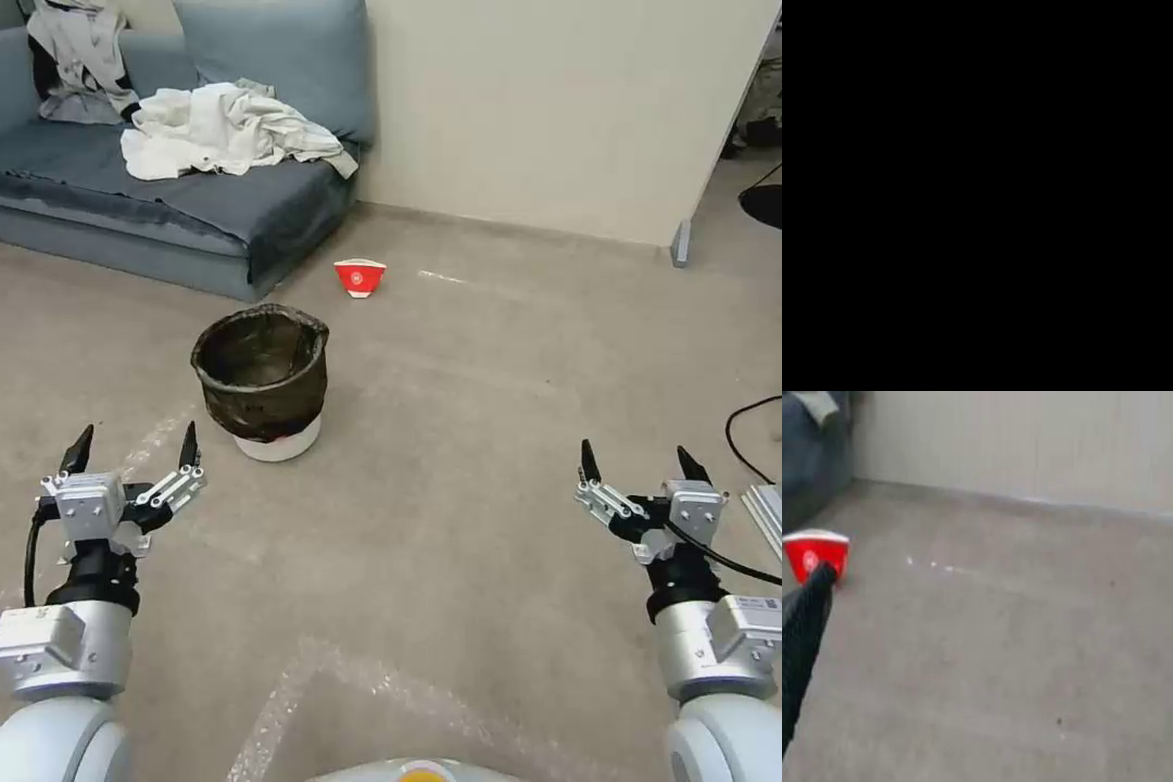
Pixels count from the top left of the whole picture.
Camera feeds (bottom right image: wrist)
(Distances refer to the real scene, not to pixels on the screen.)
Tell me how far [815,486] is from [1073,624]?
0.859 metres

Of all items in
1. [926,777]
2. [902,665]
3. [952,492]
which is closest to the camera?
[926,777]

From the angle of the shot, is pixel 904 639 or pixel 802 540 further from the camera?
pixel 802 540

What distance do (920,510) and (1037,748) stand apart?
85.6 cm

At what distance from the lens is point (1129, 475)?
1391mm

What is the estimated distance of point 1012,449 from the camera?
146.4cm

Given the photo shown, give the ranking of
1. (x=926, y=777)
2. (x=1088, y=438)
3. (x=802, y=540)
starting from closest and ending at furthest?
(x=926, y=777) < (x=802, y=540) < (x=1088, y=438)

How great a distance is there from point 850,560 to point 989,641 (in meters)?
0.458

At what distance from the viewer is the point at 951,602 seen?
104.6 centimetres

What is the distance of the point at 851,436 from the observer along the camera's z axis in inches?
62.69

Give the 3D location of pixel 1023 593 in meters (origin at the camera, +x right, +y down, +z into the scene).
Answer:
(0.107, 0.013, 1.070)

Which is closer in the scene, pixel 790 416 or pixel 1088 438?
pixel 790 416

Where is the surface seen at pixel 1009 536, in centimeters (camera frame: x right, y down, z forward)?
(9.0, -10.4, 129.9)

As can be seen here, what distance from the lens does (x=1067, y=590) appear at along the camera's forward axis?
1.075 meters

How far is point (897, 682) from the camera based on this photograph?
847 mm

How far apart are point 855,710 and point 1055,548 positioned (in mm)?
661

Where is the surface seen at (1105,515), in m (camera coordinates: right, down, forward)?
(0.389, -0.161, 1.400)

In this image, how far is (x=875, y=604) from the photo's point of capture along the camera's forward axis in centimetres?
104.2

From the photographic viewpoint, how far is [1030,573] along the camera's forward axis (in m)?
1.139

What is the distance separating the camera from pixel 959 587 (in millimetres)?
1095

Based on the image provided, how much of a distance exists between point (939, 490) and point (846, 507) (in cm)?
30.2

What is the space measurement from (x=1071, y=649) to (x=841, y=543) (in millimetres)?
544

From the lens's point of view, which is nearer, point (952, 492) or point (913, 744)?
point (913, 744)
